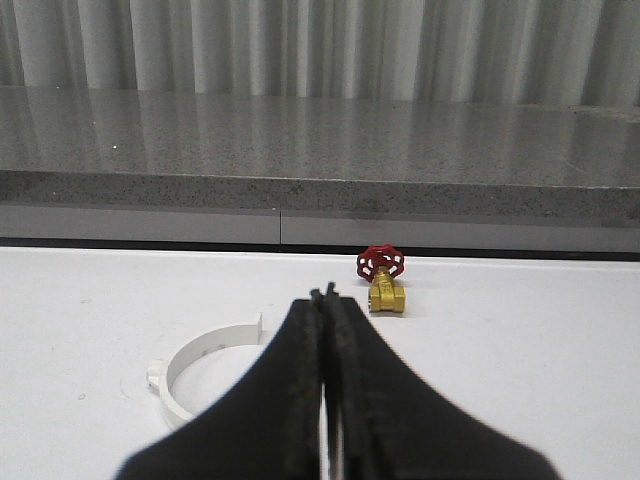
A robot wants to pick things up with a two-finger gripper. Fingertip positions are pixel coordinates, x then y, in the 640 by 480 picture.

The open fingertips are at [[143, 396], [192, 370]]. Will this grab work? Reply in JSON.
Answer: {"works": true}

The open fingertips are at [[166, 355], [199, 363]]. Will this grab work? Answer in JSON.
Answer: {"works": true}

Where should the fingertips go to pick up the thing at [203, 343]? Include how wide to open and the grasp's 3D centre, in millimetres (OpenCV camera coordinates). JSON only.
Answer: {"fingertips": [[164, 348], [221, 356]], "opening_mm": 51, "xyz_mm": [-108, 113, 415]}

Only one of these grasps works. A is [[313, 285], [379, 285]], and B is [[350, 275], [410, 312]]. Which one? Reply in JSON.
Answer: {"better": "B", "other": "finger_hits_object"}

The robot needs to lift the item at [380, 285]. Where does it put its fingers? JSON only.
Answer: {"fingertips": [[357, 288], [419, 274]]}

